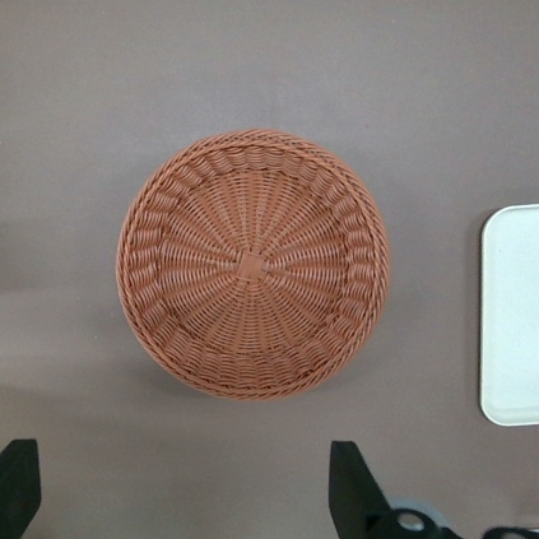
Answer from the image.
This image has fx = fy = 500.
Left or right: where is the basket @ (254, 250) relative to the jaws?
right
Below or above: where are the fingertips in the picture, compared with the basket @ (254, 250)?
below
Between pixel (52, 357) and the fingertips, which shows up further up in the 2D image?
pixel (52, 357)
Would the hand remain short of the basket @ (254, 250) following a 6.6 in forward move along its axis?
yes
